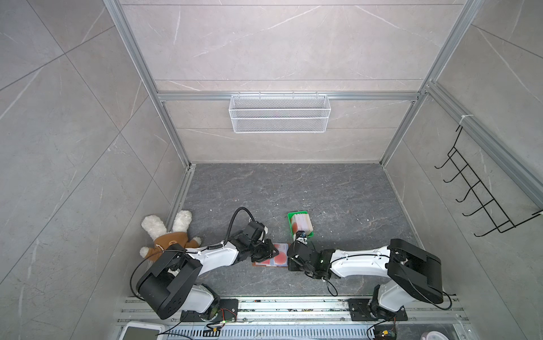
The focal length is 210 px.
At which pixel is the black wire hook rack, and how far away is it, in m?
(503, 222), 0.591 m
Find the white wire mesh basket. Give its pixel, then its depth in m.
(246, 117), 0.956 m
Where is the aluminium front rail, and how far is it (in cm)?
(251, 310), 76.3 cm
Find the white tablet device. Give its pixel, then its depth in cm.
(133, 330), 67.3 cm
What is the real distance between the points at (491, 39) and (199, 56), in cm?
100.6
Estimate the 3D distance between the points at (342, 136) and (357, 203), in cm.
37.1
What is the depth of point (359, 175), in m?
1.179
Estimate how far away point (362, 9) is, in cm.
71.3
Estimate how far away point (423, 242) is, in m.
0.960
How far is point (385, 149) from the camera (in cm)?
120.5
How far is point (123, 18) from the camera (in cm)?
71.9
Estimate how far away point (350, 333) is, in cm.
71.1
